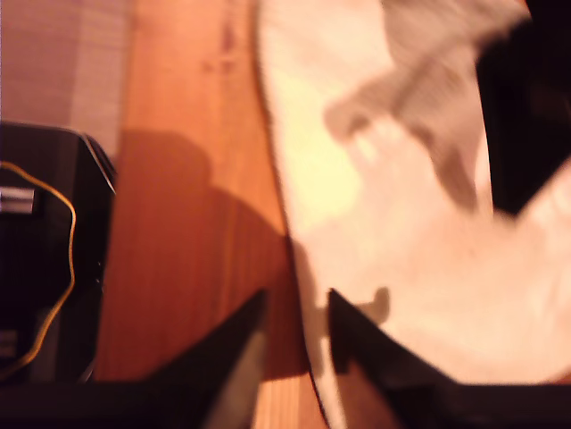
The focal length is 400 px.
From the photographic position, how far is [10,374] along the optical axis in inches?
26.95

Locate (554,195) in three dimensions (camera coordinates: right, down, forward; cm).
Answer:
(16.3, -1.2, 25.3)

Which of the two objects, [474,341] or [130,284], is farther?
[474,341]

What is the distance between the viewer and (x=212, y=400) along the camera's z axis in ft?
0.24

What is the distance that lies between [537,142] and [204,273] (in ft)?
0.49

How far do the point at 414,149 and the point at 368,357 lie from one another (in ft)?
0.53

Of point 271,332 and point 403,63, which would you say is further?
point 403,63

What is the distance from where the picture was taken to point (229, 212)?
0.627 feet

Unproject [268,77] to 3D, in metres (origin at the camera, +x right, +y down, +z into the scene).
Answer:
(-0.011, -0.070, 0.207)

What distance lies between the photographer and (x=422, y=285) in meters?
0.21

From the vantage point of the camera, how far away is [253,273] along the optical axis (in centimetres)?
19.0

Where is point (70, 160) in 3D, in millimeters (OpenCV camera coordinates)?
(-418, -102, 773)

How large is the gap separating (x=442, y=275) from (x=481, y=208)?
48mm

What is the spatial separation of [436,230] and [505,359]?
0.271ft

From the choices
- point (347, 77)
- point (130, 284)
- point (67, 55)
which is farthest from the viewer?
point (67, 55)

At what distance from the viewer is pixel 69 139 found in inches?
30.70

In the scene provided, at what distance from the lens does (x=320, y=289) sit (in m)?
0.20

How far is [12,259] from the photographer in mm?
716

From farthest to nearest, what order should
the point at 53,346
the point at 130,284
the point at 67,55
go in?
the point at 67,55, the point at 53,346, the point at 130,284

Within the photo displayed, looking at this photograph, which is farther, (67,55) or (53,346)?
(67,55)

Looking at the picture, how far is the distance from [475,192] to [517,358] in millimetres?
96

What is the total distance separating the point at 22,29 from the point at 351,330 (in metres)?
1.09

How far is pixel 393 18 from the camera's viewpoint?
0.23 m
